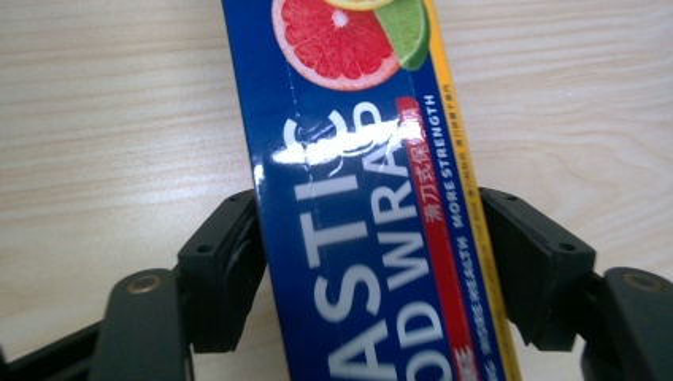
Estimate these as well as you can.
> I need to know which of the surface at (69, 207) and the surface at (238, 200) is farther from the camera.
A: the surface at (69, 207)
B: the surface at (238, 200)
A: the surface at (69, 207)
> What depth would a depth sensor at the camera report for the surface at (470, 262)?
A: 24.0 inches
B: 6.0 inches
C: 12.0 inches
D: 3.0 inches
D: 3.0 inches
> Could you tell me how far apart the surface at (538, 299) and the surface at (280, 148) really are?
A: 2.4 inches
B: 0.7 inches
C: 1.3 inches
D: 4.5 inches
A: 2.4 inches
